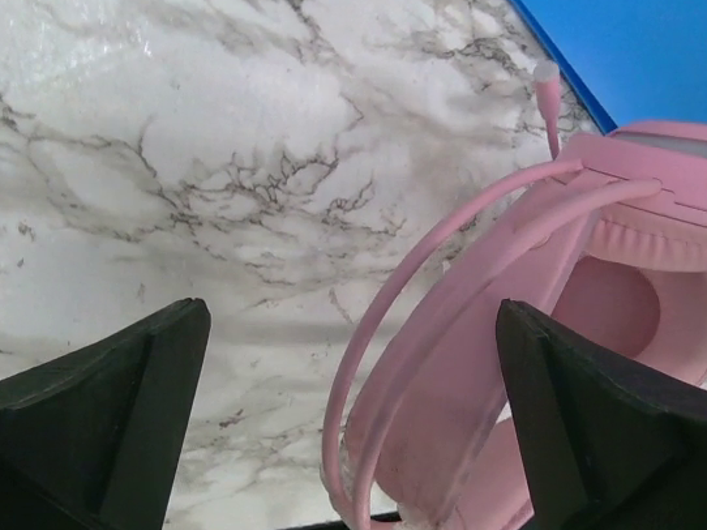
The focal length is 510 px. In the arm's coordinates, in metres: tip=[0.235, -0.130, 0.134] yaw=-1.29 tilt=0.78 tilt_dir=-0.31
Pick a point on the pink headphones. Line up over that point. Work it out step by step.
Pink headphones: at (615, 240)
Going straight down, the gripper lands at: (240, 232)
Offset right in the image ~ 0.087 m
Offset up in the image ~ 0.016 m
Image right, in the arm's axes = (cos(yaw), sin(yaw)) = (cos(-1.29), sin(-1.29)) = (0.277, -0.961)
Image up, in the arm's axes = (-sin(yaw), cos(yaw)) = (0.961, 0.277)
Move = offset right * image right + offset up * image up = 0.087 * (0.277, -0.961) + 0.016 * (0.961, 0.277) = (0.039, -0.079) m
Target = tip + move = (0.235, -0.130) + (0.039, -0.079) = (0.274, -0.209) m
Distance to move = sqrt(0.039**2 + (-0.079)**2) = 0.088 m
Lined up before moving (within 0.02 m)? 0.088 >= 0.02, so no
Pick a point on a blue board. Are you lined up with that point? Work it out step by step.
Blue board: at (647, 16)
Going straight down, the gripper lands at: (240, 232)
Offset right in the image ~ 0.271 m
Offset up in the image ~ 0.121 m
Image right, in the arm's axes = (cos(yaw), sin(yaw)) = (cos(-1.29), sin(-1.29)) = (0.277, -0.961)
Image up, in the arm's axes = (-sin(yaw), cos(yaw)) = (0.961, 0.277)
Move = offset right * image right + offset up * image up = 0.271 * (0.277, -0.961) + 0.121 * (0.961, 0.277) = (0.191, -0.227) m
Target = tip + move = (0.235, -0.130) + (0.191, -0.227) = (0.426, -0.357) m
Distance to move = sqrt(0.191**2 + (-0.227)**2) = 0.297 m
Lined up (within 0.02 m)? 0.297 >= 0.02, so no
